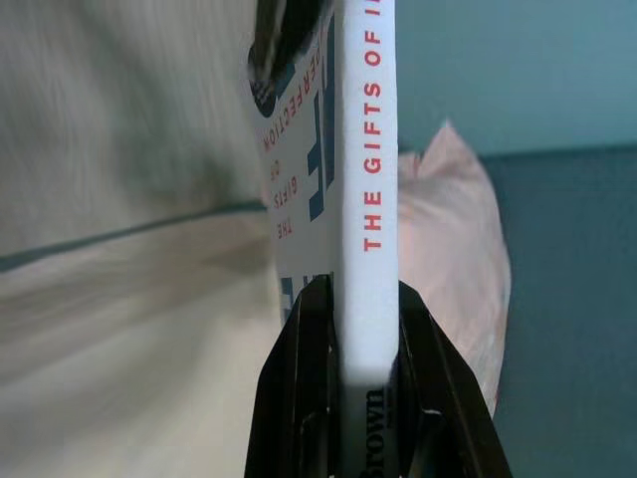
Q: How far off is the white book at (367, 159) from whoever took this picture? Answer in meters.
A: 0.079
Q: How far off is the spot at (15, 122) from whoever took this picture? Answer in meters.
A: 0.608
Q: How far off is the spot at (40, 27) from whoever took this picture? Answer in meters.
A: 0.622
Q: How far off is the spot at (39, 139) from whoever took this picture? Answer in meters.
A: 0.628
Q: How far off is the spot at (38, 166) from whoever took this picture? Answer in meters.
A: 0.629
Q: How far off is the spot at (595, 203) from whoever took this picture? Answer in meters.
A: 0.553
